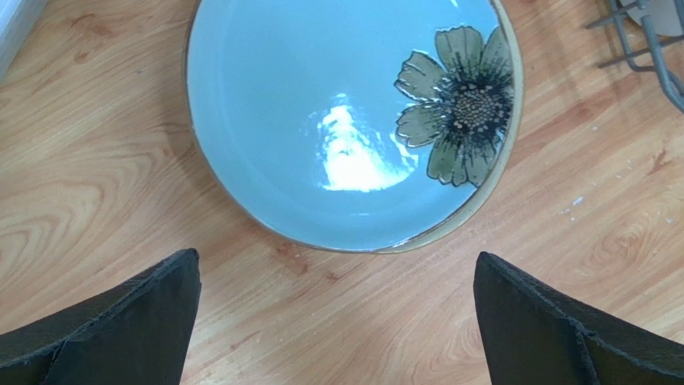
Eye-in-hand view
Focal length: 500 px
Of the spot at (631, 213) and the spot at (134, 212), which one is farther from the camera?
Answer: the spot at (631, 213)
What's the distance between the spot at (104, 136) and the spot at (186, 363)? Roughly is fine.
Answer: 15 cm
Distance of the spot at (20, 0) from the lens? Roughly is fine.
Answer: 20 cm
What depth would a depth sensor at the camera report for the spot at (186, 363)? Roughly is fine.
Answer: 31 cm
The spot at (522, 86) — depth? Roughly is fine.
Answer: 32 cm
Find the depth of the spot at (104, 136). Roughly is fine.
Answer: 30 cm
How far back from the lens is the spot at (386, 75)? Roughly is fine.
Answer: 31 cm
Measure the straight-line distance from the spot at (386, 75) to the spot at (20, 0). Roughly is fine.
Answer: 19 cm
